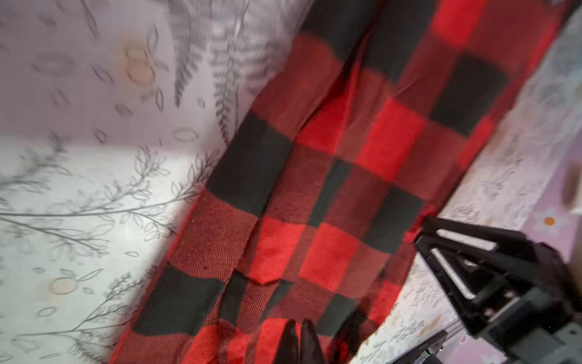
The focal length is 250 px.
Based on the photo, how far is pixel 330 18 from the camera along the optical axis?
0.364ft

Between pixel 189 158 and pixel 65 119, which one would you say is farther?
pixel 189 158

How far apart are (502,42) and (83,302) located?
0.254m

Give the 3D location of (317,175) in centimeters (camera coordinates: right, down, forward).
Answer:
(1.4, -0.3, 13.0)

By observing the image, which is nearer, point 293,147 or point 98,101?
point 98,101

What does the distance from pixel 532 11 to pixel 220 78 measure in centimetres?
17.7

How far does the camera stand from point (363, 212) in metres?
0.165

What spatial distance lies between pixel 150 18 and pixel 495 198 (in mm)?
467

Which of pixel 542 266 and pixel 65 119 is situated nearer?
pixel 65 119

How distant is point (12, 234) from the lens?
9.9 centimetres

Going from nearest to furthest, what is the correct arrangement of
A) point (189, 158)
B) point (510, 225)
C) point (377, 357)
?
point (189, 158)
point (377, 357)
point (510, 225)

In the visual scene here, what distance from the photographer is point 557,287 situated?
16.1 cm

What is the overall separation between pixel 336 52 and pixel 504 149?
0.326 metres

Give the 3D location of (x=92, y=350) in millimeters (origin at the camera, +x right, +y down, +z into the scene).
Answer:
(-103, 82, 134)

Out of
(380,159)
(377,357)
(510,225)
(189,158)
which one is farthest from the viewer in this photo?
(510,225)

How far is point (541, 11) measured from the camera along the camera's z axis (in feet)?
0.459

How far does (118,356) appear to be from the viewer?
13.4cm

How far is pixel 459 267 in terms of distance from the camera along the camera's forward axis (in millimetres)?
203

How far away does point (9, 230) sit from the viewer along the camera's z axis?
0.099 metres

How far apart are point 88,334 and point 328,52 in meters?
0.174

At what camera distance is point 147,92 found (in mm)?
103

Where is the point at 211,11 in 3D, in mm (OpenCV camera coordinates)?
(-32, -64, 104)

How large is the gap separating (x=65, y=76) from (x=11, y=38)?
0.014 metres
